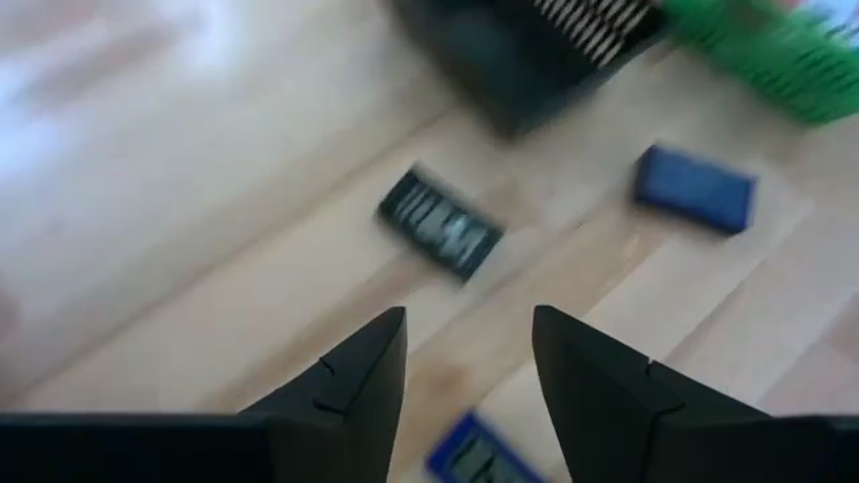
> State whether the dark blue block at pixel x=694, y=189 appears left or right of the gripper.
Right.
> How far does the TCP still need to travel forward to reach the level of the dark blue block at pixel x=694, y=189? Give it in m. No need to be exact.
0.14 m.
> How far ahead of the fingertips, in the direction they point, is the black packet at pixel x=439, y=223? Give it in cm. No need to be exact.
12 cm.
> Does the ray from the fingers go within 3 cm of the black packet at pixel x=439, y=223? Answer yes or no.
Yes.
